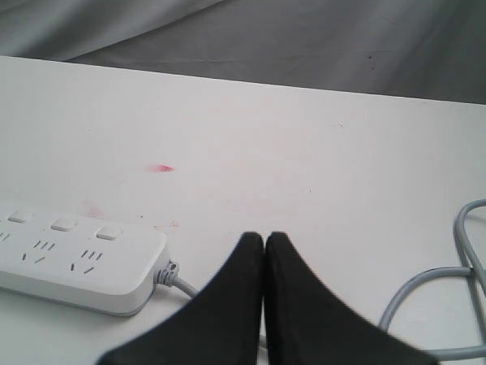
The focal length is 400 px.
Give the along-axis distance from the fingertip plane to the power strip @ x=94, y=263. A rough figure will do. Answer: 16 centimeters
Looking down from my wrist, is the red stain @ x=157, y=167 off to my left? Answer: yes
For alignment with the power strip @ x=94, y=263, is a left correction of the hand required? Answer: yes
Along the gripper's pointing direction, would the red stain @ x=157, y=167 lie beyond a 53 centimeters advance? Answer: no
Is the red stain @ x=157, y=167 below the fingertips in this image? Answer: no
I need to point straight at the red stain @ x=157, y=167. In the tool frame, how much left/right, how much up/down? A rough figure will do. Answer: left: 12 centimeters, then down: 9 centimeters
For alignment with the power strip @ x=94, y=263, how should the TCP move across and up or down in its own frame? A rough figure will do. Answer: left: 12 centimeters, then down: 10 centimeters
